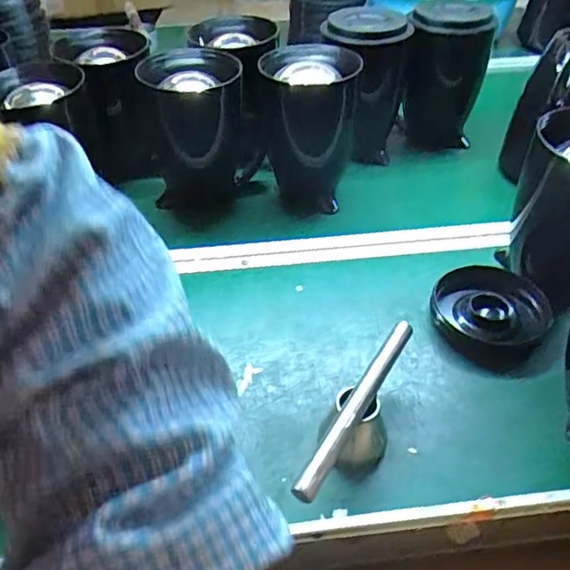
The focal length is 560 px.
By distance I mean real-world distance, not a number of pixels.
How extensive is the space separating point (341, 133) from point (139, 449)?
2.155 feet

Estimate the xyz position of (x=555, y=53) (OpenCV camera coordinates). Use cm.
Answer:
(36.5, -31.3, 76.7)

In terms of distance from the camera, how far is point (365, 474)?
503mm

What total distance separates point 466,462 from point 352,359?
0.485ft

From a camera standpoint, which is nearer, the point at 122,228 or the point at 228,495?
the point at 228,495

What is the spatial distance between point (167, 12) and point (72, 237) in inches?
76.04

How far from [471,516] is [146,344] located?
0.381 meters

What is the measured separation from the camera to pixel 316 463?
1.431 feet

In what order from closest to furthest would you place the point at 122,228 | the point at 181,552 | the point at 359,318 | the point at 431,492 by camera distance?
1. the point at 181,552
2. the point at 122,228
3. the point at 431,492
4. the point at 359,318

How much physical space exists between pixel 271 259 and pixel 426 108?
43.8cm

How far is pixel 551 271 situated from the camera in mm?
636

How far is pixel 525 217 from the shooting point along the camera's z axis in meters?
0.646

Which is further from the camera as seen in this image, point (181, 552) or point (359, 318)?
point (359, 318)

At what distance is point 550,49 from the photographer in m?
0.776

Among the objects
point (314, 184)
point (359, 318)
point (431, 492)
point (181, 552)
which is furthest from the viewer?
point (314, 184)

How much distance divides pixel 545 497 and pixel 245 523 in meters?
0.375

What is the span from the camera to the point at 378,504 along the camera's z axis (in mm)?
483

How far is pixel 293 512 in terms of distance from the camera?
1.574 feet

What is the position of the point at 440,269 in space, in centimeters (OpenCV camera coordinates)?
(19.1, -2.0, 69.6)

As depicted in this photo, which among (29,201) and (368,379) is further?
(368,379)

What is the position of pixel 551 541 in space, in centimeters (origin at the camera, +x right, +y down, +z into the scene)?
(29.2, 28.1, 62.6)

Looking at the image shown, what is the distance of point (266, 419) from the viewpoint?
54.2cm

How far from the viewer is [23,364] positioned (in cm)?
19.1
